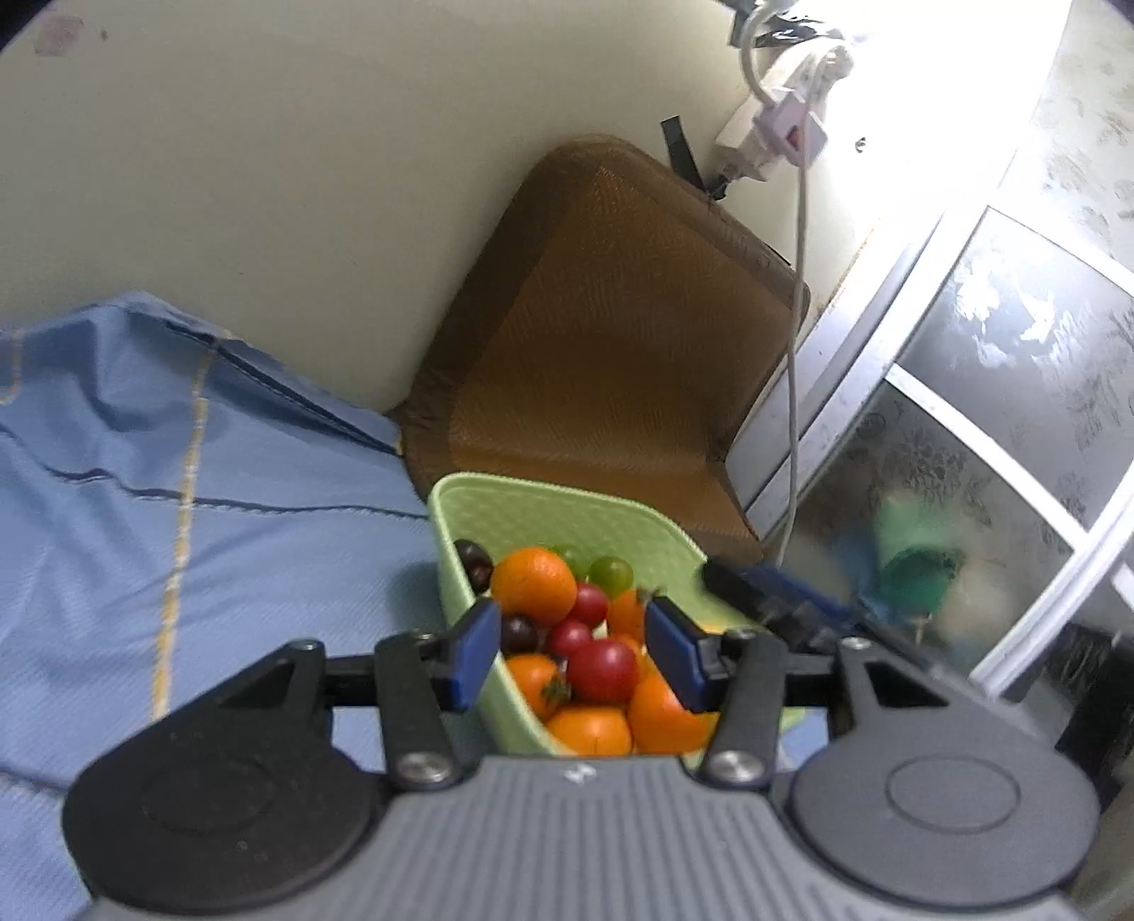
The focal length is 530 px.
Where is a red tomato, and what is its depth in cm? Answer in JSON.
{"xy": [604, 667], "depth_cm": 19.5}
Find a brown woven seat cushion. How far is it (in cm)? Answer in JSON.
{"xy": [608, 343], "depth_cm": 41.4}
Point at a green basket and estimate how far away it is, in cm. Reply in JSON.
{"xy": [502, 513], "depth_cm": 28.4}
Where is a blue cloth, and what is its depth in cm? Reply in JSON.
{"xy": [305, 526], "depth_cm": 24.3}
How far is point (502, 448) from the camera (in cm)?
42.0
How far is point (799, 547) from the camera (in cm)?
61.4
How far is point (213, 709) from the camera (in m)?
0.062
